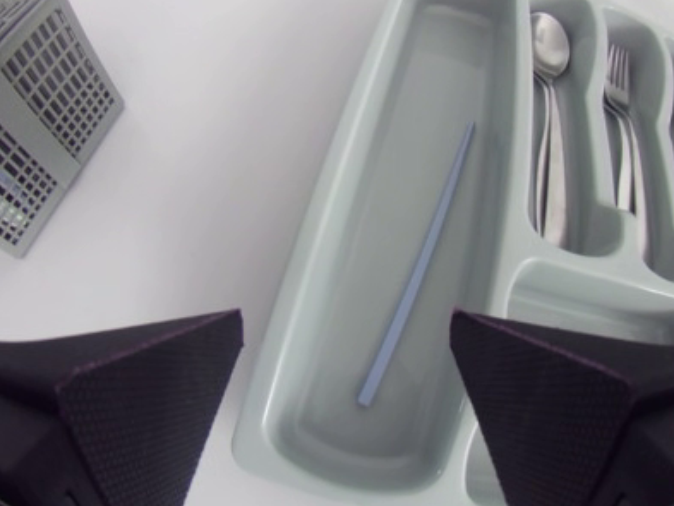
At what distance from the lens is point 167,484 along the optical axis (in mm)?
65

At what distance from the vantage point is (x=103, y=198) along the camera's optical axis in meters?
0.223

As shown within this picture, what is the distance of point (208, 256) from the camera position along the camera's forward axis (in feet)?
0.677

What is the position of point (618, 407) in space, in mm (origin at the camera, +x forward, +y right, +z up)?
(44, 41, -24)

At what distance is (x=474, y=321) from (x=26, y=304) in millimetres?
263

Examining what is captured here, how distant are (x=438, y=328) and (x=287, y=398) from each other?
0.080 metres

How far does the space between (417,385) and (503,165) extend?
0.113 m

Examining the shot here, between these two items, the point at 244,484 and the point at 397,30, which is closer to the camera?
the point at 244,484

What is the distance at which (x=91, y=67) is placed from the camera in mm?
199

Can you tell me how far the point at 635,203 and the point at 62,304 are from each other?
37.0 centimetres

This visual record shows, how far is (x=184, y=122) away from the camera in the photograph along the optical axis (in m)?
0.241

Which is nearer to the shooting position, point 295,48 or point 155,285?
point 155,285

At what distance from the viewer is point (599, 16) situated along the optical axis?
0.658ft

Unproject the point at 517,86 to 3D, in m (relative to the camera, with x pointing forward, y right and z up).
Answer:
(0.176, 0.095, 0.086)

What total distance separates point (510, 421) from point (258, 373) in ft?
0.332

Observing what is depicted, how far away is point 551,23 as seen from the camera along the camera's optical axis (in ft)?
0.766

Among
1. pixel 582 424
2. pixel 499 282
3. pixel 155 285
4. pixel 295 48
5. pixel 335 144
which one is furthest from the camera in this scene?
pixel 295 48

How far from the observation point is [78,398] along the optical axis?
4.2cm

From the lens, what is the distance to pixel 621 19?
8.15 inches

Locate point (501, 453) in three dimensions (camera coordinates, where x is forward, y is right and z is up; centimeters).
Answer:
(7.7, 3.8, -4.8)

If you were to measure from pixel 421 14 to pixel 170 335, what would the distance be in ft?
0.986

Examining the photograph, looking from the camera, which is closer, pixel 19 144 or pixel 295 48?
pixel 19 144

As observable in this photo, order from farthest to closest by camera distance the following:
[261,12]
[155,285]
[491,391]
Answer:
[261,12] → [155,285] → [491,391]
